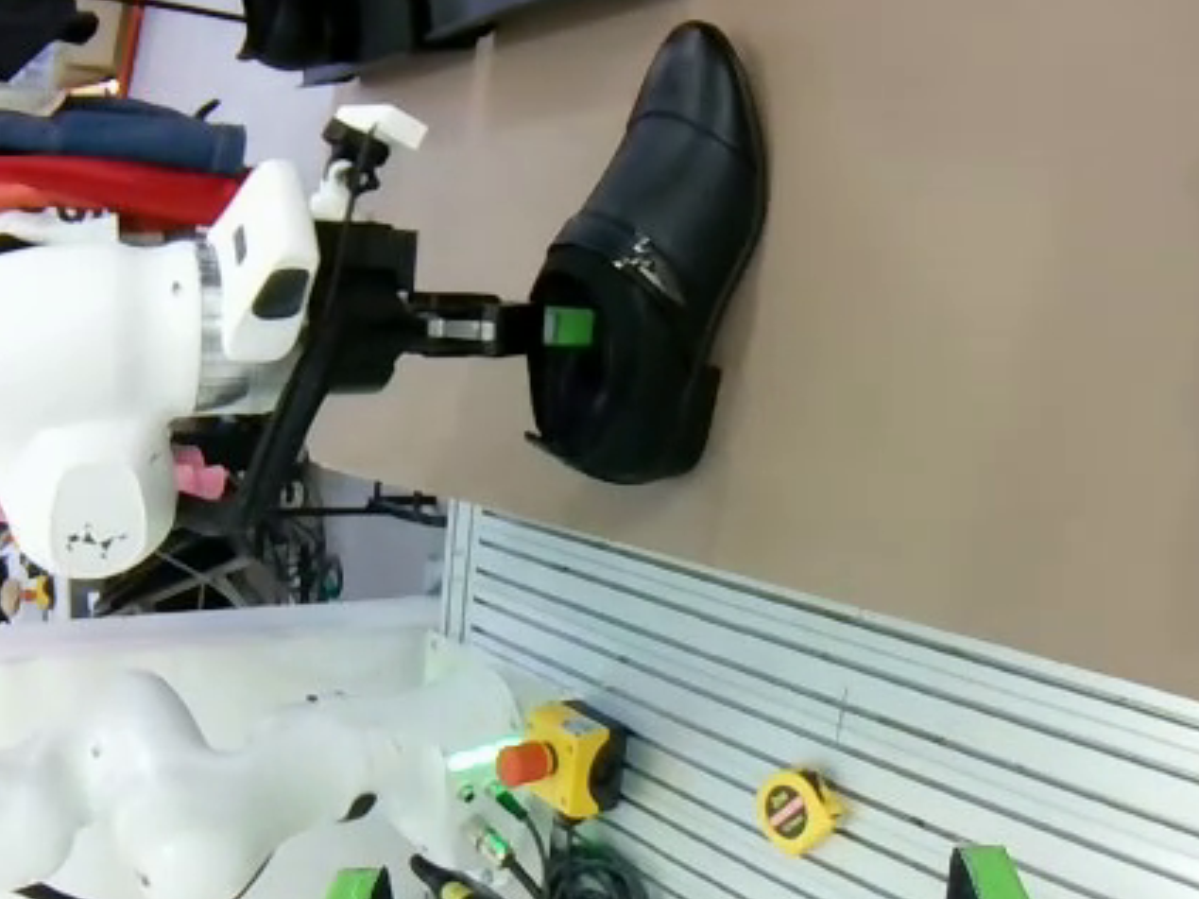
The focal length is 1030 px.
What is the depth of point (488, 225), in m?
0.751
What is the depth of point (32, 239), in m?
1.432
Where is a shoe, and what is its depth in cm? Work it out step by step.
Position in the image: (659, 250)
Edge pixels: (561, 227), (739, 274)
Size in pixels = √((739 - 561)² + (274 - 227)²) = 184 px
Real size ≈ 10.2 cm
Distance = focal length · real size / size in pixels = 1030 · 10.2 / 184 = 57.1 cm
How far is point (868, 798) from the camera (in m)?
0.700
